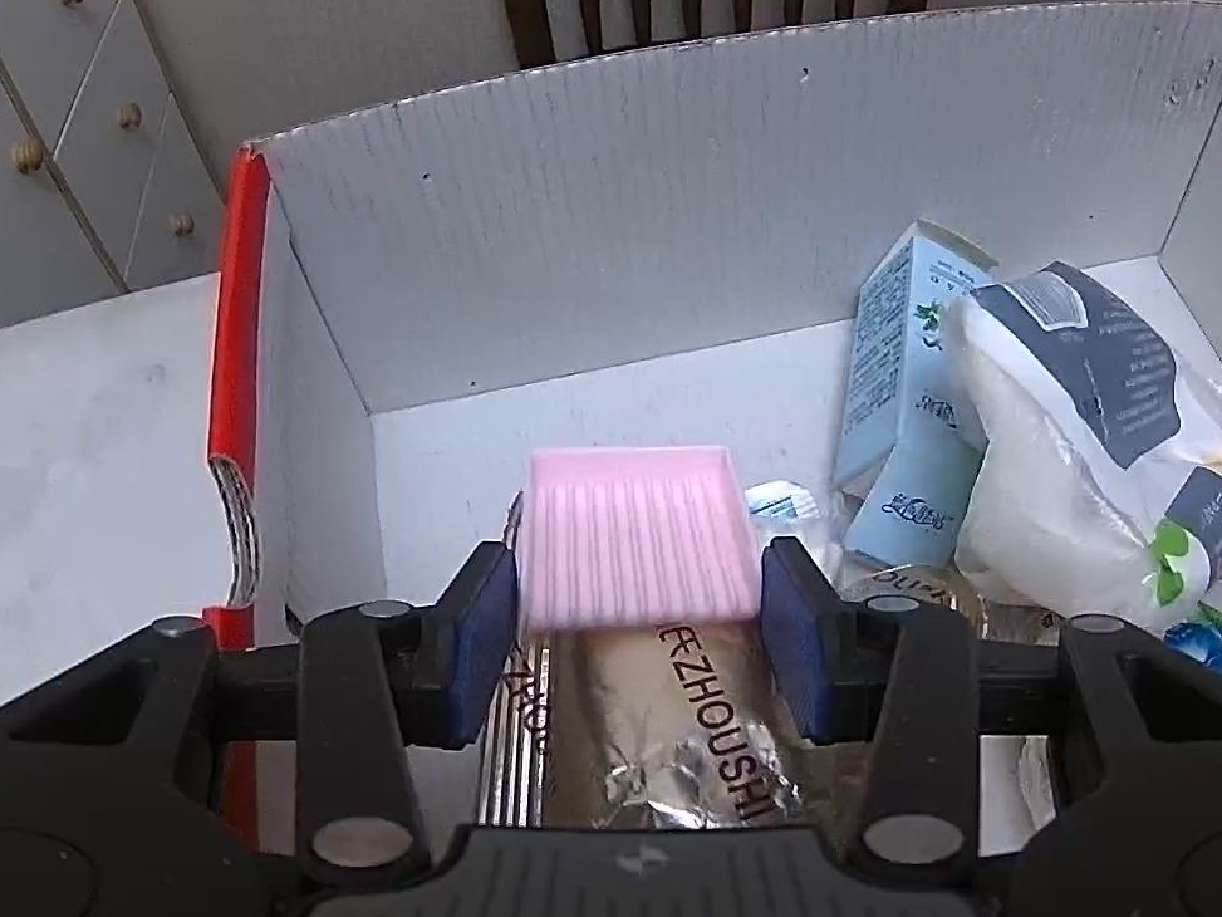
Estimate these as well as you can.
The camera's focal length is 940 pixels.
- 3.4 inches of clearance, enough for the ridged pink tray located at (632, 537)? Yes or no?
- Yes.
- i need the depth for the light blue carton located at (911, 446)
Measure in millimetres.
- 215 millimetres.
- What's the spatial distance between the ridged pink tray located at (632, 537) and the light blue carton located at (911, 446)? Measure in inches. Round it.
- 3 inches.
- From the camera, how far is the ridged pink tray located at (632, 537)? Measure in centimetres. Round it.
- 16 centimetres.
